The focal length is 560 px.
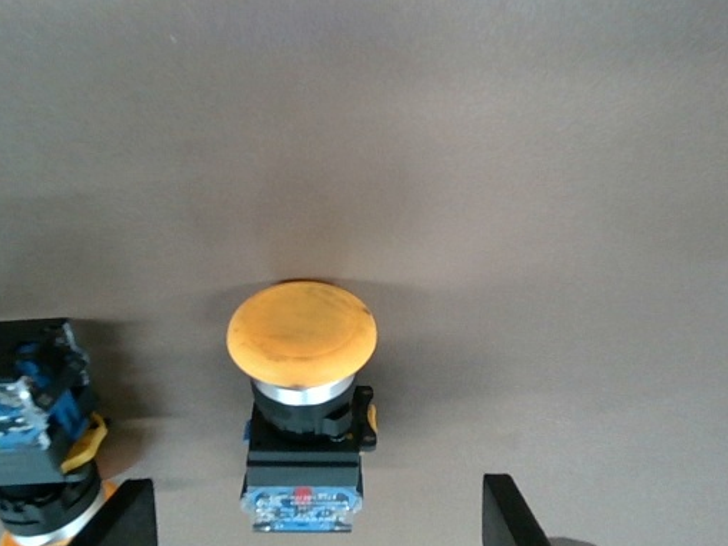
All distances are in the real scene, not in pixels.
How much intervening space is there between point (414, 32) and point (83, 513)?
0.173 metres

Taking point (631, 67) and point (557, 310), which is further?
point (557, 310)

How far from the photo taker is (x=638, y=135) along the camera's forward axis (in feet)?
0.467

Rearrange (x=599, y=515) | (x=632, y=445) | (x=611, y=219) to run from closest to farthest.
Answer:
1. (x=611, y=219)
2. (x=632, y=445)
3. (x=599, y=515)

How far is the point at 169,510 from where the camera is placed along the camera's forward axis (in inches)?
8.38

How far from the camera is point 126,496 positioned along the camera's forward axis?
0.137 meters

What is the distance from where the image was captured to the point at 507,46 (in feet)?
0.426

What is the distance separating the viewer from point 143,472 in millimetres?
201

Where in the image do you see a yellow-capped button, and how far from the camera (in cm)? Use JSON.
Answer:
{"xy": [303, 403], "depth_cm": 14.3}

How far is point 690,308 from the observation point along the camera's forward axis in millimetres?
173

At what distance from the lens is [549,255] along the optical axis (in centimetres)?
16.0

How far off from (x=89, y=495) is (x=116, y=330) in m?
0.056

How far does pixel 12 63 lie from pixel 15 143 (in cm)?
2.0

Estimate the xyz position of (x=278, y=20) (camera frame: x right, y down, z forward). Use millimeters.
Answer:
(-19, -57, 125)

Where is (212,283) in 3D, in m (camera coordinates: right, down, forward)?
(-0.044, 0.003, 0.160)

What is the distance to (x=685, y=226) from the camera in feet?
0.516

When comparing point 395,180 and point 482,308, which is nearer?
point 395,180

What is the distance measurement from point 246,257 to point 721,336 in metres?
0.153
